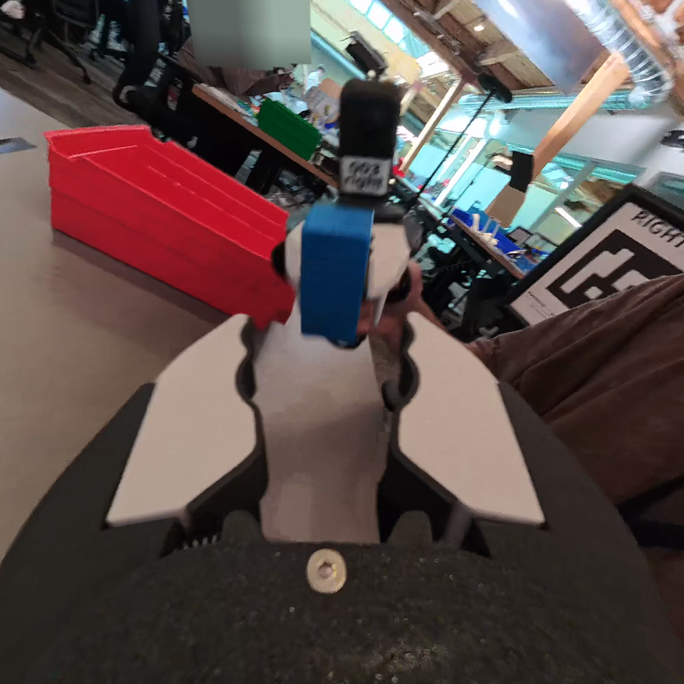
Quick one: the spot at pixel (274, 160) nearer the lens than the spot at pixel (548, 174)? Reply YES or NO. -> YES
Report the depth value at the spot at pixel (535, 315). -> 0.71 m
Estimate how far the spot at pixel (283, 191) lies from the spot at pixel (535, 315) in the physical scene. -> 3.19 m
Depth ordering question: the spot at pixel (649, 335) in front of the spot at pixel (550, 157) relative to the camera? Reply YES or NO. -> YES
What's the camera's distance to the spot at pixel (200, 185)? -> 0.52 m
